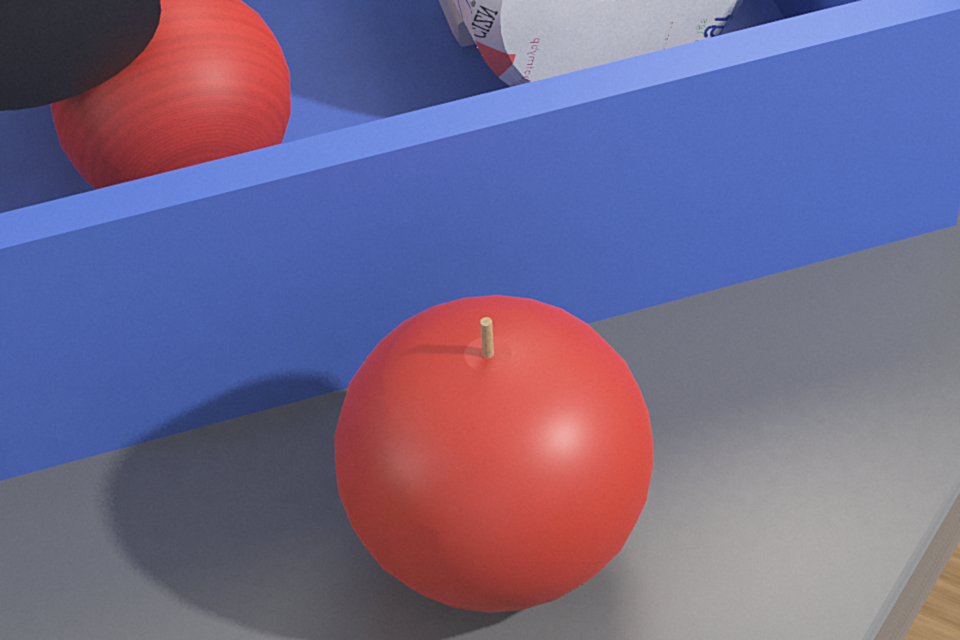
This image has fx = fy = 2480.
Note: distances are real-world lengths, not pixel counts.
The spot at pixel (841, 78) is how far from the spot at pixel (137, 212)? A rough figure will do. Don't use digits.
Seventeen centimetres
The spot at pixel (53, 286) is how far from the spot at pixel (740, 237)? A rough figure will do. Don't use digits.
Seventeen centimetres
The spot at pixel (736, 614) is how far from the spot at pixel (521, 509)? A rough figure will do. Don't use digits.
Seven centimetres
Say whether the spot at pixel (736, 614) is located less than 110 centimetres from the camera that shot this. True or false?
True
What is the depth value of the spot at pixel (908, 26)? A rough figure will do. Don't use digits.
Fifty-nine centimetres
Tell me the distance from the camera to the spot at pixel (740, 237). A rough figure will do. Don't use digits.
Sixty-two centimetres
